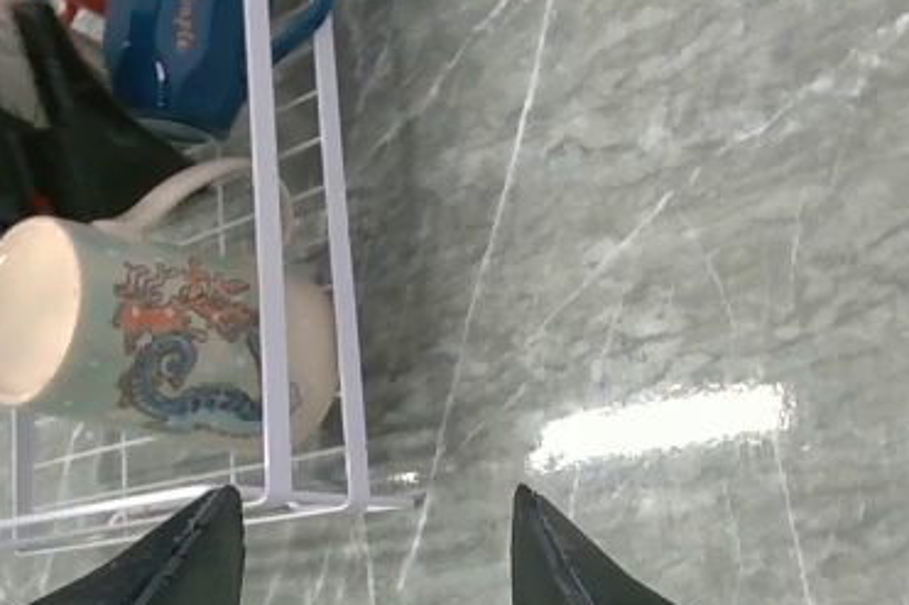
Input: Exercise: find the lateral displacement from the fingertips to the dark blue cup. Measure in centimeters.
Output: 11 centimeters to the left.
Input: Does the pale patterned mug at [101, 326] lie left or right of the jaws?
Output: Left.
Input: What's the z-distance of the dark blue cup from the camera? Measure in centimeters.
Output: ~46 centimeters.
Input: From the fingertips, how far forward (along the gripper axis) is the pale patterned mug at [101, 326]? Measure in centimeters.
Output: ~17 centimeters.
